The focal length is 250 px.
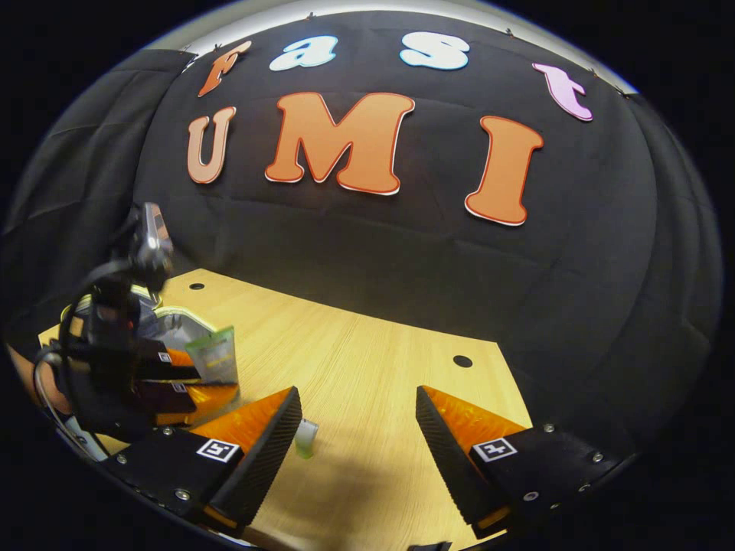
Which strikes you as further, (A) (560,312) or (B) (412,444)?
(A) (560,312)

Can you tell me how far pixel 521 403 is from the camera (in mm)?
406

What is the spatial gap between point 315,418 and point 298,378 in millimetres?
111

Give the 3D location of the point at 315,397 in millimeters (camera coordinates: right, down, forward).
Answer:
(-94, 251, 390)

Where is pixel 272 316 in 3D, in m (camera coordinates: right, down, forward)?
(-0.257, 0.126, 0.628)

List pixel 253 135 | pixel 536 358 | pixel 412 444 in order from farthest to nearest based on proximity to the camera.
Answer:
pixel 536 358 > pixel 253 135 > pixel 412 444

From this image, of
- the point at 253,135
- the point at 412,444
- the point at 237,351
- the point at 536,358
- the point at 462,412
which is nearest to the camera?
the point at 462,412

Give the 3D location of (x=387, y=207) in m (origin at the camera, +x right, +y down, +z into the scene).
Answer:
(0.048, -0.186, 0.577)

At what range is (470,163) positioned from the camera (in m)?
0.49

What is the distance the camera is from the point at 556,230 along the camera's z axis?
1.615ft

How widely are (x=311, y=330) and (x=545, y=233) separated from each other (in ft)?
2.20

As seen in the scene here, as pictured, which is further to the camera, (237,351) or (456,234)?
(456,234)

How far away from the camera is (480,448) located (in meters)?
0.07

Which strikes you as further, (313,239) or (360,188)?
(313,239)

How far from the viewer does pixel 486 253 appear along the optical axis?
1.857ft

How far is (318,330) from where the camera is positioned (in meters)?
0.61

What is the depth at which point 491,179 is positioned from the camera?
49.1 centimetres

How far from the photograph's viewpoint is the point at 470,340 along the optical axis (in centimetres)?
66.6

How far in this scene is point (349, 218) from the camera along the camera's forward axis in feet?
1.99

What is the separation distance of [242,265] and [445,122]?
0.77 metres

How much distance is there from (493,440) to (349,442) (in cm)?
33.0

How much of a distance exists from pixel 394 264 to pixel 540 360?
2.072 feet

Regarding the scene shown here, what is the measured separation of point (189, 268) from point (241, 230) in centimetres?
37.7
